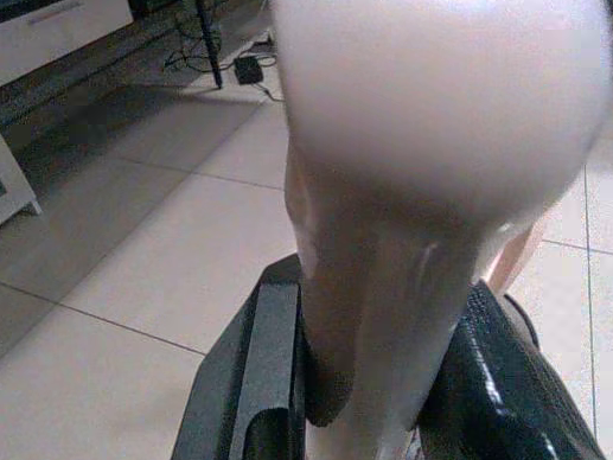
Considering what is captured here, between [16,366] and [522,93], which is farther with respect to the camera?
[16,366]

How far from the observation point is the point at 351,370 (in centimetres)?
6.4

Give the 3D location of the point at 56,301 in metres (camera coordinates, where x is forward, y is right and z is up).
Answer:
(1.022, -0.521, -0.150)

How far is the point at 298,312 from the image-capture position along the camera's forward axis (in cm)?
6.9

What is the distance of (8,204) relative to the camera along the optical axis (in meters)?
1.22

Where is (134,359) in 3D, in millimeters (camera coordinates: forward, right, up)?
(893, -313, -237)

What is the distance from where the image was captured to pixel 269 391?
0.06 metres

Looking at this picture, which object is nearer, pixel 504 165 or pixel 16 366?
pixel 504 165

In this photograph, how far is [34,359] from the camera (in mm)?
918

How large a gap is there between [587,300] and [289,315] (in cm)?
99.9

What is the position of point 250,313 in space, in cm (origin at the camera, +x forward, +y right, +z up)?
(6.9, -0.8, -1.2)

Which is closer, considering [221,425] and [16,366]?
[221,425]

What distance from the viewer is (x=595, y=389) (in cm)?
77.9

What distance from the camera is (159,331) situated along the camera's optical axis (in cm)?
93.7

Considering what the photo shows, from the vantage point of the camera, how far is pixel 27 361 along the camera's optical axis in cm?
91.7

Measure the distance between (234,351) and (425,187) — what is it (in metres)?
0.03

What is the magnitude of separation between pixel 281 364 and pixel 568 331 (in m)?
0.94

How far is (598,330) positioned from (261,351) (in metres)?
0.97

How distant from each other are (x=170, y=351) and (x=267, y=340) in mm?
894

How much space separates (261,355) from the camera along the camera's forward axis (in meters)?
0.06

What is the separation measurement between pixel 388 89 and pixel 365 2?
0.036ft
